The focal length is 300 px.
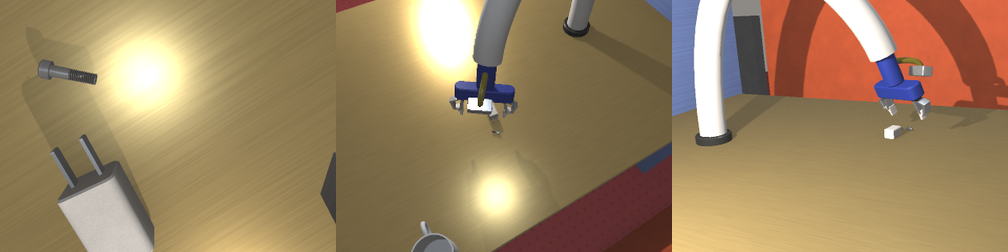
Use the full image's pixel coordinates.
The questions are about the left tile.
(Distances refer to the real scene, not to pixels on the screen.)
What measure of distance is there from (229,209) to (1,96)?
0.12m

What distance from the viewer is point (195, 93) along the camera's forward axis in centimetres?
13.8

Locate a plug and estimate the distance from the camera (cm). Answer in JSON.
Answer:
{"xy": [104, 206], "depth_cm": 12.3}

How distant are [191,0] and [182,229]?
0.353 ft

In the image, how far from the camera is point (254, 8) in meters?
0.13

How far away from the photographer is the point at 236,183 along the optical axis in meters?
0.15

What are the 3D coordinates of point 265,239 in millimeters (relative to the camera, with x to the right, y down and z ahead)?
(51, 60, 156)

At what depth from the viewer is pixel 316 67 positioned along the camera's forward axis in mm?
137

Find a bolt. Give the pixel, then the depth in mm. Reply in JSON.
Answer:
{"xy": [64, 73], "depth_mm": 127}

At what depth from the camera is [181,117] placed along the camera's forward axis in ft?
0.46

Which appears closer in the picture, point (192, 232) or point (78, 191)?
point (78, 191)

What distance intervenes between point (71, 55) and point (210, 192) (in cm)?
9.0

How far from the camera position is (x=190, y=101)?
0.454 ft

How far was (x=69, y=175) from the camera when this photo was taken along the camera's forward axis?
0.13 metres

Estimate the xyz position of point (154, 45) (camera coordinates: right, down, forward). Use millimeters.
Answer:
(-6, -35, 132)

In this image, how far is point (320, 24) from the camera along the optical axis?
0.13 meters
